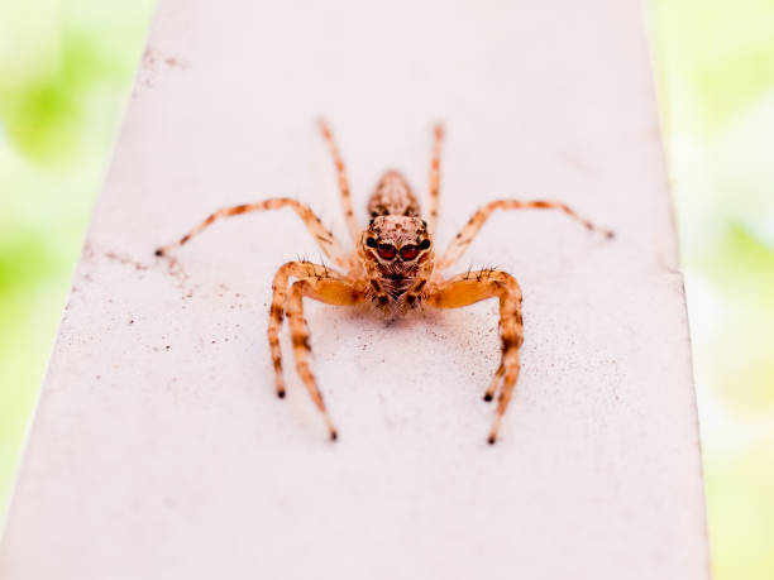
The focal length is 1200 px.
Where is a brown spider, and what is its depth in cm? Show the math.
Position in the image: (391, 269)
Opposite edges: (156, 250), (611, 235)
Apparent size = √((611 − 156)² + (250 − 235)²) = 455 px
Real size ≈ 2.0 cm
Depth = focal length × real size ÷ apparent size = 1200 × 2.0 ÷ 455 = 5.3 cm
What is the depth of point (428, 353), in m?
0.052
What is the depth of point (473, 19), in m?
0.066
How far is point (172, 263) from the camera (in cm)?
5.5
